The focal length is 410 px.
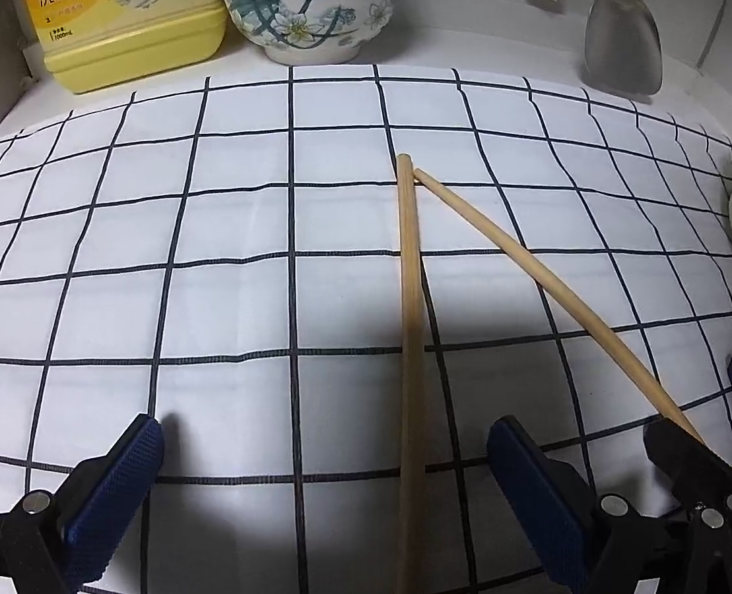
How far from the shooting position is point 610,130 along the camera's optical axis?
213 mm

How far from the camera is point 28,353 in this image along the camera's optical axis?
112 millimetres

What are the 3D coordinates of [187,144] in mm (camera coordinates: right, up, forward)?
(-85, 75, 173)

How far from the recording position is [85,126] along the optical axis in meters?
0.175

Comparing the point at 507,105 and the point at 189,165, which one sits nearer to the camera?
the point at 189,165

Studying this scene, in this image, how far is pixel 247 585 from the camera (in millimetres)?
85

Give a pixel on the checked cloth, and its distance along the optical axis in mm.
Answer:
(61, 259), 135 mm

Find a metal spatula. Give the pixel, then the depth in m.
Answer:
[622, 41], 0.229 m

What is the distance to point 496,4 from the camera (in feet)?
0.911

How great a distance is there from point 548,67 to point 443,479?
0.332 m

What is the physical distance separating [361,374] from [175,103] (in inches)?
6.90

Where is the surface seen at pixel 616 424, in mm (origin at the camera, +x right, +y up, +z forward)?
(91, -45, 120)

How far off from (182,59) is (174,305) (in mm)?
203

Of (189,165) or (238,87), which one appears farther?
(238,87)

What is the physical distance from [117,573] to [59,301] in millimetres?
104

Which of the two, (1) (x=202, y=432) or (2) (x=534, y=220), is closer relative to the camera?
(1) (x=202, y=432)

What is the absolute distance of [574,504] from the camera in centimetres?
6.8

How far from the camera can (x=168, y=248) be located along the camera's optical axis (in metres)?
0.142

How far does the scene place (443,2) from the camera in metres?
0.276
